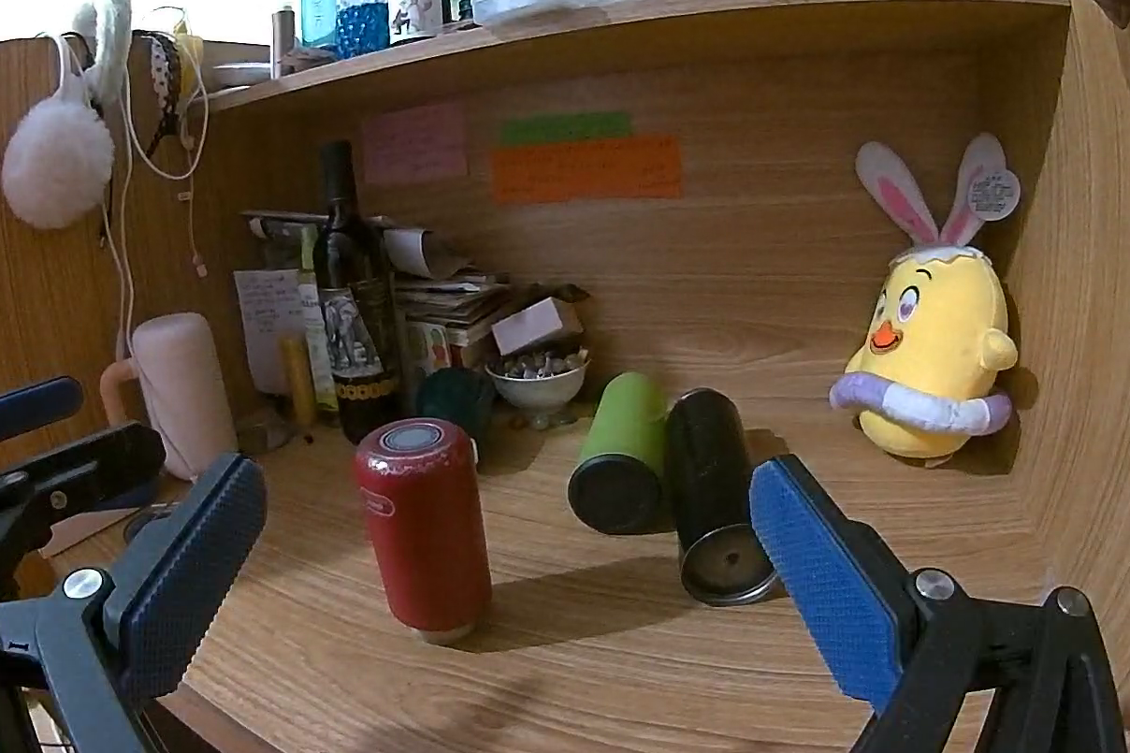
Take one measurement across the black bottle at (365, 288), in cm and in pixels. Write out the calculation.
Physical span ≈ 7.0 cm
Edges: (319, 297), (391, 284)
Apparent span = √((391 − 319)² + (297 − 284)²) = 73 px
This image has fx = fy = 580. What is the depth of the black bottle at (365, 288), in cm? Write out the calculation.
Distance from the camera = focal length × physical span ÷ apparent span = 580 × 7.0 ÷ 73 = 55.6 cm
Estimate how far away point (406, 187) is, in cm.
70.4
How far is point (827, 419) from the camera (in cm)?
50.0
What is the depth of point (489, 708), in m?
0.24
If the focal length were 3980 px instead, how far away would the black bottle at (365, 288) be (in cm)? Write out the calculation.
Distance from the camera = focal length × physical span ÷ apparent span = 3980 × 7.0 ÷ 73 = 381.6 cm
